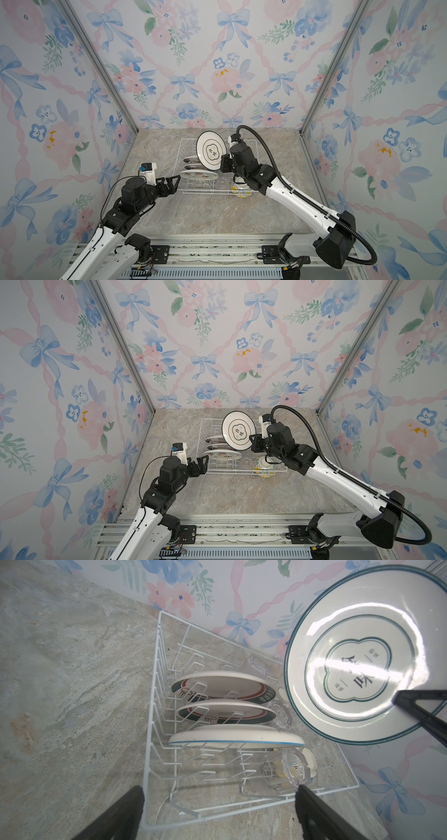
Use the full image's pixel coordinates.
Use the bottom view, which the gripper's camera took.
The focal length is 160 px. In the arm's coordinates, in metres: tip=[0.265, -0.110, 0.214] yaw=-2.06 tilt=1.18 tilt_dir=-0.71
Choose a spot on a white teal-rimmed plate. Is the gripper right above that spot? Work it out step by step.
White teal-rimmed plate: pixel (358, 657)
Where the gripper would land: (153, 818)
Offset right in the picture ≈ 0.168 m
Offset up in the picture ≈ 0.149 m
Picture right, in the arm's axes = (cos(yaw), sin(yaw)) = (cos(-2.06), sin(-2.06)) = (-0.470, -0.883)
Picture up, in the arm's axes = (-sin(yaw), cos(yaw)) = (0.883, -0.470)
Move = offset right × picture right + offset up × picture up = 0.168 × (-0.470, -0.883) + 0.149 × (0.883, -0.470) = (0.053, -0.218) m
New position = tip + move = (0.265, -0.110) + (0.053, -0.218) = (0.318, -0.328) m
Length of the move = √(0.053² + (-0.218)²) = 0.224 m
Lined up (within 0.02 m)? 0.224 ≥ 0.02, so no
